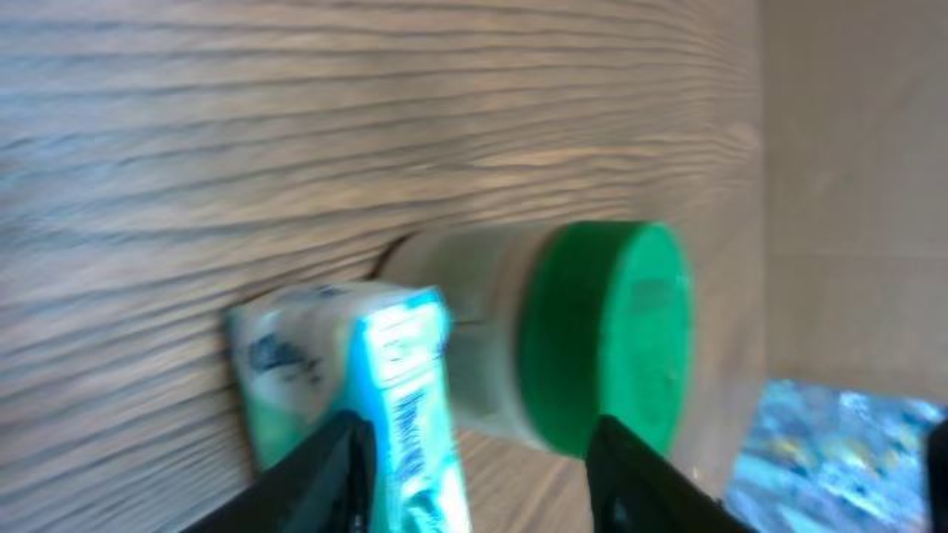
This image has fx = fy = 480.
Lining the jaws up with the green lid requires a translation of 3.0 cm to the right and 1.8 cm up.
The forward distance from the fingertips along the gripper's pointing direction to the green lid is 2.2 cm.
